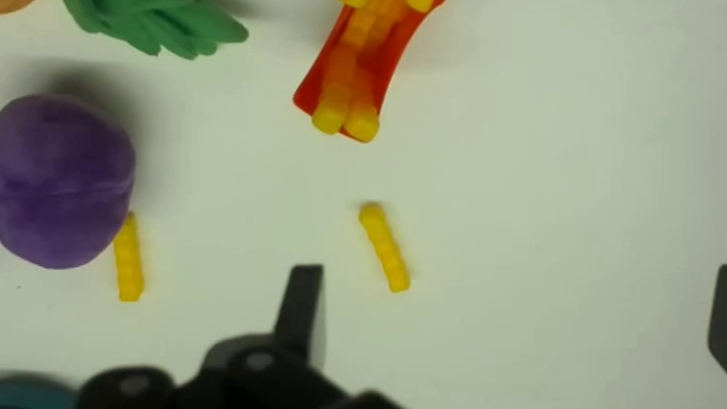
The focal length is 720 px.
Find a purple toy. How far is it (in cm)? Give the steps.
Location: (56, 149)
Opposite edges: (58, 95), (58, 268)
Apparent span = 268 - 95 = 173 px
Real span ≈ 8.2 cm
Depth = focal length × real span / apparent span = 720 × 8.2 / 173 = 34.1 cm
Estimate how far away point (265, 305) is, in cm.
41.8
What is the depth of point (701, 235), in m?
0.390
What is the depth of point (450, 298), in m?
0.413
